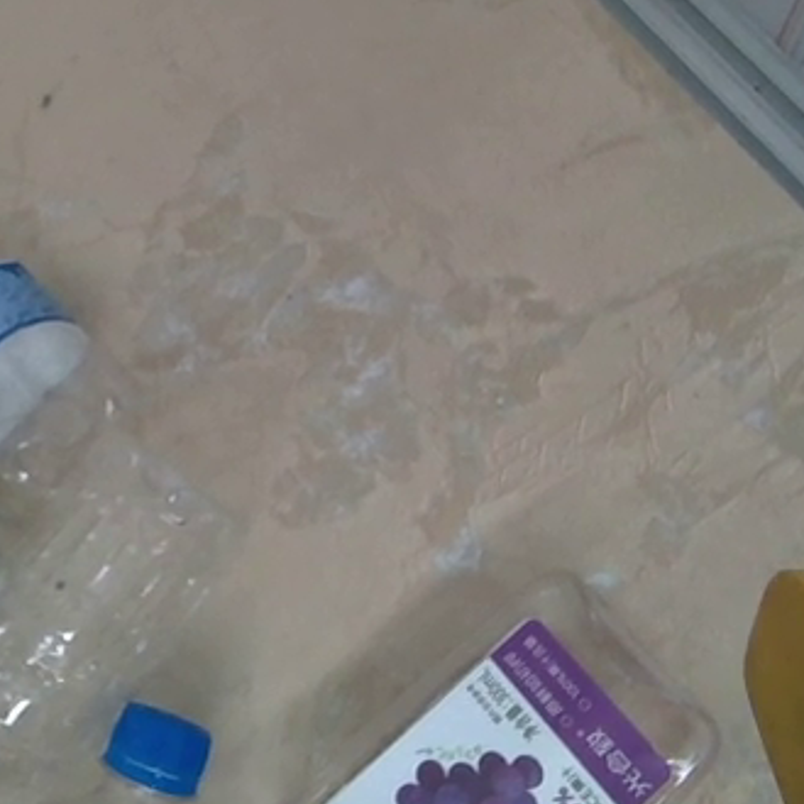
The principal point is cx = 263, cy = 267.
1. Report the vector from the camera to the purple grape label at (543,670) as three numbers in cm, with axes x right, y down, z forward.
(7.9, 11.3, 26.9)
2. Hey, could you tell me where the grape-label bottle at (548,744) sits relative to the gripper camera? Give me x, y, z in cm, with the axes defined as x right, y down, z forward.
(7.8, 13.1, 26.3)
